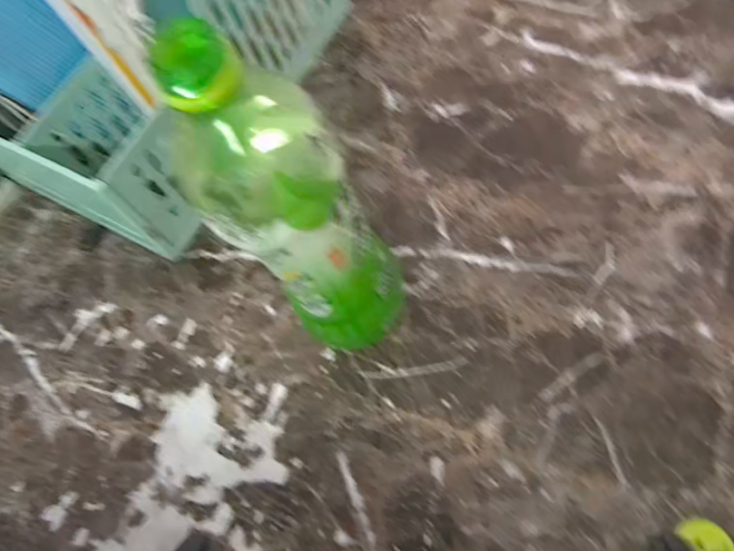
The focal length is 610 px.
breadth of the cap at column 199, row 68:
3 centimetres
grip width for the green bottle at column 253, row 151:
6 centimetres
